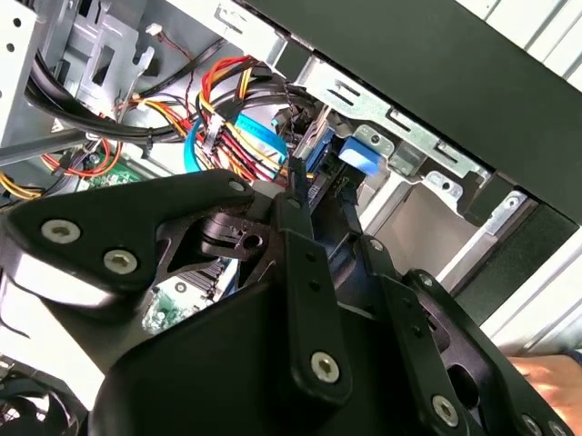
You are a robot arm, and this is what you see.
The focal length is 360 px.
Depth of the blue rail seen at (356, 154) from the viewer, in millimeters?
About 146 millimeters.
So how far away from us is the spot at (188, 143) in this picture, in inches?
About 5.9 inches.
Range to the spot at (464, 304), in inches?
About 6.0 inches.
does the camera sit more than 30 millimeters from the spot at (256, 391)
Yes.
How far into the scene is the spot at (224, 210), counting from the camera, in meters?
About 0.103 meters.
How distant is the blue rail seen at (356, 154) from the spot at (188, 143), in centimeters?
About 7.0 centimeters.
